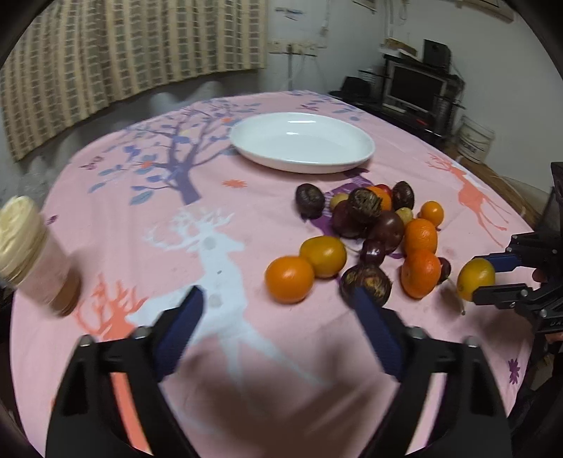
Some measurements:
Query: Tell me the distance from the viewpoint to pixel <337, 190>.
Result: 10.8in.
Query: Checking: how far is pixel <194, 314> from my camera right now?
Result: 3.9in.
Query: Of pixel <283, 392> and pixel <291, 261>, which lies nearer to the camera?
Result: Pixel <283, 392>.
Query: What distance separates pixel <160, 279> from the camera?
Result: 7.1in.
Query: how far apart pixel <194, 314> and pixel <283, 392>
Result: 3.4in.
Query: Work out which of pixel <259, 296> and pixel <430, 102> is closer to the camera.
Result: Pixel <259, 296>.
